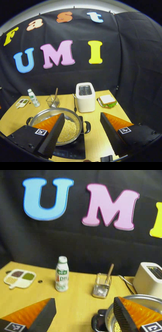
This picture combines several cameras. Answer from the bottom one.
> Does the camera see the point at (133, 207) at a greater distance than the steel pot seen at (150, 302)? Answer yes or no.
yes
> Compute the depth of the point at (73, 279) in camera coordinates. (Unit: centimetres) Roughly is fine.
71 cm
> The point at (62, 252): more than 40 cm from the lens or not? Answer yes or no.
yes
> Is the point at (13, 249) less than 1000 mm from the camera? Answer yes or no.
yes
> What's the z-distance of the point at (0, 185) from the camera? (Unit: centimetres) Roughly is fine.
59 cm
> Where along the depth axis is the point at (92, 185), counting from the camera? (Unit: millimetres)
659 mm
